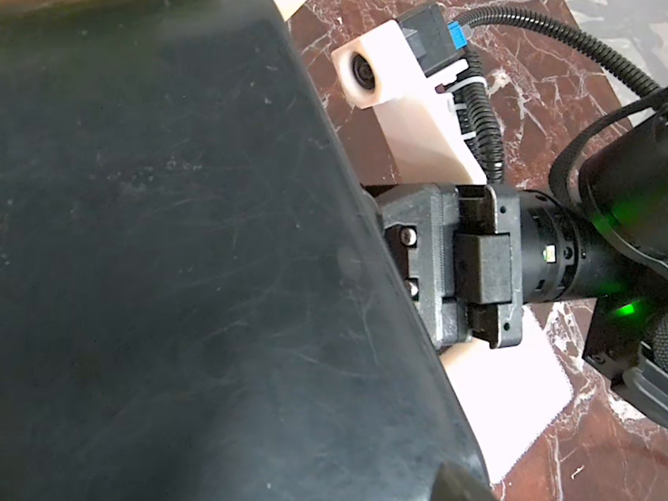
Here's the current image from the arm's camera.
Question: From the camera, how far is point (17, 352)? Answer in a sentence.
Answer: The z-distance from the camera to point (17, 352) is 99mm.

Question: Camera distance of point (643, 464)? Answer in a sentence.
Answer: The camera's distance to point (643, 464) comes out to 533mm.

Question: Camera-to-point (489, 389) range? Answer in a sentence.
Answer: Point (489, 389) is at a depth of 410mm.

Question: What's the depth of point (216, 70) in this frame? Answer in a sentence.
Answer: The range from the camera to point (216, 70) is 145mm.

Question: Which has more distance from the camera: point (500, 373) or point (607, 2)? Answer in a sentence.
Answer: Seen from the camera, of point (607, 2) and point (500, 373) the further one is point (607, 2).

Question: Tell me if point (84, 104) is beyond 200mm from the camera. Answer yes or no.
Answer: no

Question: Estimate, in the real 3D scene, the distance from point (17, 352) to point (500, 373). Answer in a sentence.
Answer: As the crow flies, point (17, 352) to point (500, 373) is 368mm.

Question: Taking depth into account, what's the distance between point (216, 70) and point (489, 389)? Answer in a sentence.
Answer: The distance separating point (216, 70) and point (489, 389) is roughly 324mm.

